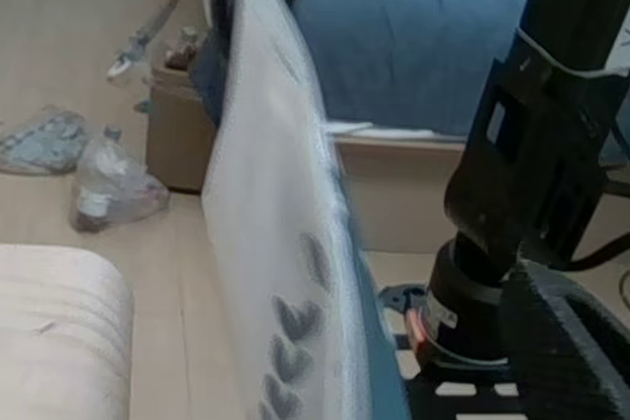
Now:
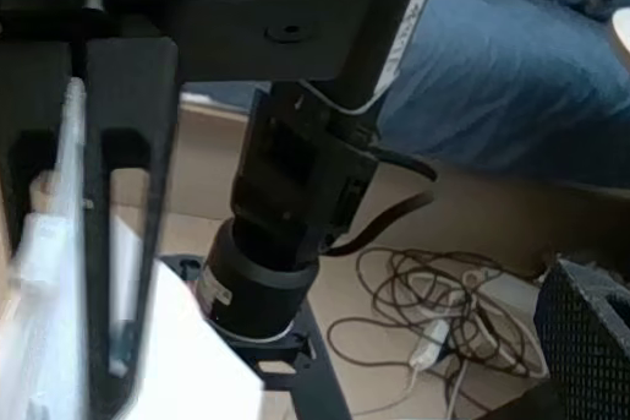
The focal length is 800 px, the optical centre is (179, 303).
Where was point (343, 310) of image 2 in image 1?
hidden
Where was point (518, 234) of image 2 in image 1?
out of view
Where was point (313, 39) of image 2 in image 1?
moved
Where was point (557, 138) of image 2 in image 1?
out of view
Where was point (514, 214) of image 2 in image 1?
out of view
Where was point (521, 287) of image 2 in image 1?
out of view
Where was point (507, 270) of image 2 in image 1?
out of view
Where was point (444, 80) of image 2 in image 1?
out of view
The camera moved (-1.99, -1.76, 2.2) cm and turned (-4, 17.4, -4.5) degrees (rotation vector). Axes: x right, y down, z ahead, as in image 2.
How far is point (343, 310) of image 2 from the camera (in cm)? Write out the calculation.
Same point in image 1: hidden, so can't triangulate
Depth ≈ 171.6 cm
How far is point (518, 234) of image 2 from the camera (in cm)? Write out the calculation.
Same point in image 1: out of view, so can't triangulate
Depth ≈ 194.2 cm
